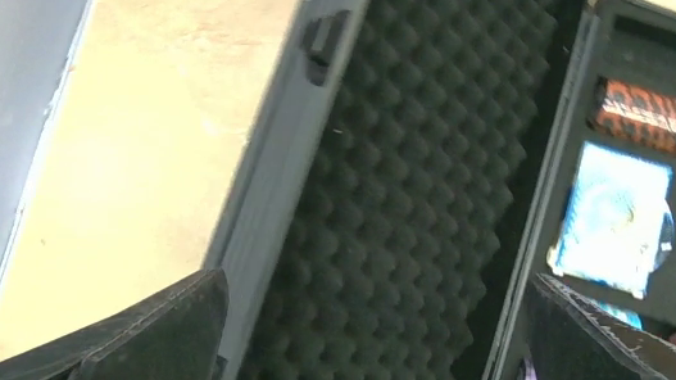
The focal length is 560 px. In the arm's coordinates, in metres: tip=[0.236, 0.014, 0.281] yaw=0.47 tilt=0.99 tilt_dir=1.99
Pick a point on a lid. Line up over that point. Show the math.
Lid: pixel (366, 245)
Spot straight below the gripper: (363, 278)
Gap right in the picture ~ 0.001 m
Gap up in the picture ~ 0.016 m
Picture right, in the arm's axes = (cos(yaw), sin(yaw)) = (cos(0.47), sin(0.47)) = (0.892, 0.453)
Picture up, in the arm's axes = (-sin(yaw), cos(yaw)) = (-0.453, 0.892)
Move = gap right * picture right + gap up * picture up = 0.001 * (0.892, 0.453) + 0.016 * (-0.453, 0.892) = (-0.006, 0.015) m
New position = tip + move = (0.236, 0.014) + (-0.006, 0.015) = (0.230, 0.029) m
Distance to move = sqrt((-0.006)**2 + 0.015**2) = 0.016 m
Lined up to begin with (within 0.02 m)? 0.016 < 0.02, so yes
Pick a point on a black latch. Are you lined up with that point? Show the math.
Black latch: pixel (325, 30)
Spot straight below the gripper: (363, 278)
Gap right in the picture ~ -0.019 m
Gap up in the picture ~ 0.099 m
Picture right, in the arm's axes = (cos(yaw), sin(yaw)) = (cos(0.47), sin(0.47)) = (0.892, 0.453)
Picture up, in the arm's axes = (-sin(yaw), cos(yaw)) = (-0.453, 0.892)
Move = gap right * picture right + gap up * picture up = -0.019 * (0.892, 0.453) + 0.099 * (-0.453, 0.892) = (-0.062, 0.080) m
New position = tip + move = (0.236, 0.014) + (-0.062, 0.080) = (0.174, 0.094) m
Distance to move = sqrt((-0.062)**2 + 0.080**2) = 0.101 m
Lined up (within 0.02 m)? 0.101 >= 0.02, so no
